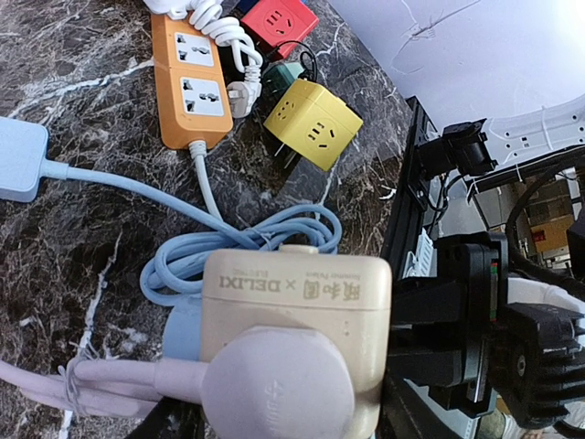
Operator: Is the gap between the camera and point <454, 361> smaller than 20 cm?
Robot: Yes.
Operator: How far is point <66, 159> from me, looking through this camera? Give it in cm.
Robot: 17.3 cm.
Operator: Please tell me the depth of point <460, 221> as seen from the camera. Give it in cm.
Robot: 63.1 cm.
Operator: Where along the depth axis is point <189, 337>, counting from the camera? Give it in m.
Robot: 0.082 m.
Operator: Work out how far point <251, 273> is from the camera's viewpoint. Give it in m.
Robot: 0.082 m.
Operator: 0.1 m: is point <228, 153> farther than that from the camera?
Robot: Yes.
